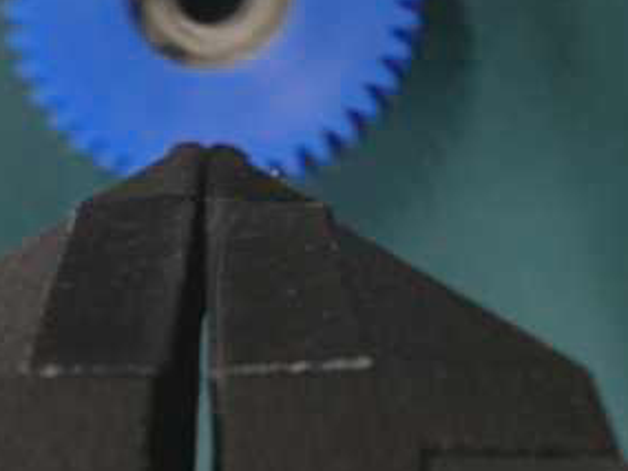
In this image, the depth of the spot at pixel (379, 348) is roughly 96mm.
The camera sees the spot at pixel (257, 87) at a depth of 280mm.
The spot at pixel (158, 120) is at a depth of 280mm.
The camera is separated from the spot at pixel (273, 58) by 281mm.
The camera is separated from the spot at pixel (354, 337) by 98mm.
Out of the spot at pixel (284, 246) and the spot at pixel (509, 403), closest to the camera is the spot at pixel (509, 403).
